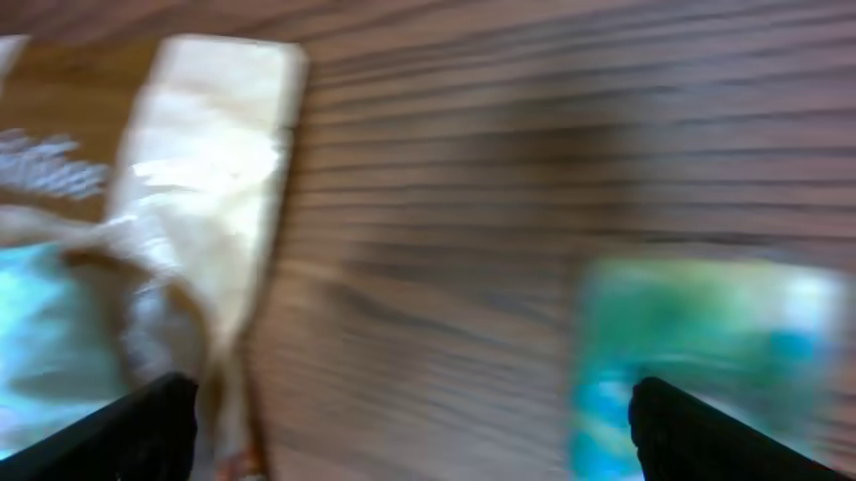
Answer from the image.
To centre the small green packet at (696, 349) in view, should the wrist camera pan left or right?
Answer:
Right.
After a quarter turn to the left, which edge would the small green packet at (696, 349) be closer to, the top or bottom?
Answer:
Top.
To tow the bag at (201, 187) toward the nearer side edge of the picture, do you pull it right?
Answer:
No.
